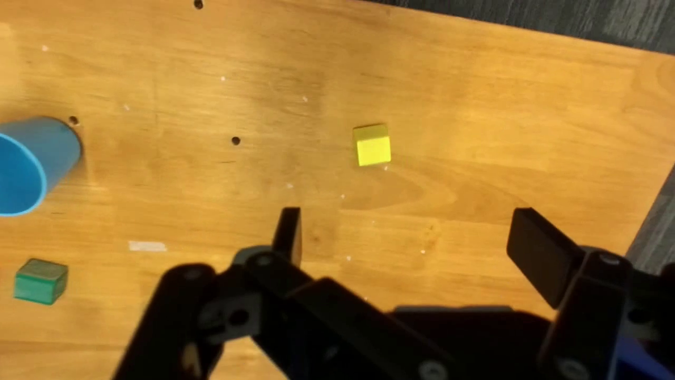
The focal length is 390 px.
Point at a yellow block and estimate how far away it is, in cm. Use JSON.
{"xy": [373, 146], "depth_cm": 39.2}
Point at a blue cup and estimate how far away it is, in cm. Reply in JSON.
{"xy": [58, 145], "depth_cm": 34.5}
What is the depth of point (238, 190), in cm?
42.4
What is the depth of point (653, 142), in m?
0.43
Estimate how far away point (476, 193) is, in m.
0.44
